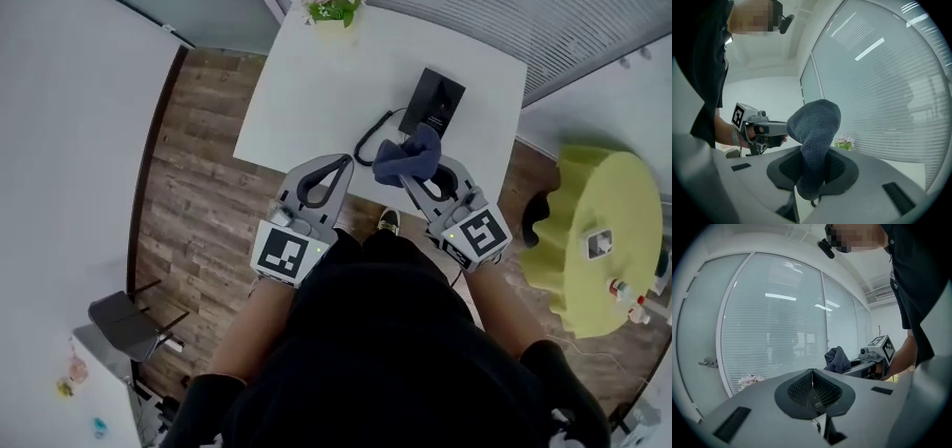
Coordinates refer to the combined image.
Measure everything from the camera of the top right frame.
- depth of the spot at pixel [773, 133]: 14.4 cm
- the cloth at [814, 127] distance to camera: 8.3 cm
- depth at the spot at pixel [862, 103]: 44.6 cm
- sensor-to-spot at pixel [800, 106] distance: 177.3 cm
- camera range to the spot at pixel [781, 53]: 170.4 cm
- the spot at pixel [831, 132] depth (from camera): 8.2 cm
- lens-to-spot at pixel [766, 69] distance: 161.4 cm
